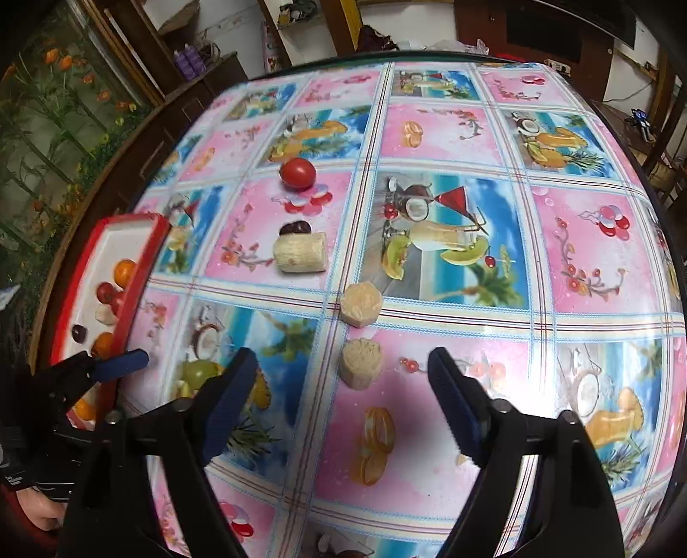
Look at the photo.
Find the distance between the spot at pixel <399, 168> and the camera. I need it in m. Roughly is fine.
0.23 meters
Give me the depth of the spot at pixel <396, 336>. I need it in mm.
167 millimeters
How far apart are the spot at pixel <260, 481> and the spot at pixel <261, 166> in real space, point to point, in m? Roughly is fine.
0.31 meters
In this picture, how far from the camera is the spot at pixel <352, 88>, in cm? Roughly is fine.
34 centimeters
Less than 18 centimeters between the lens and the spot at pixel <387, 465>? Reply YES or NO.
YES
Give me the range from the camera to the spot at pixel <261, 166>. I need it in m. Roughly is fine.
0.28 meters
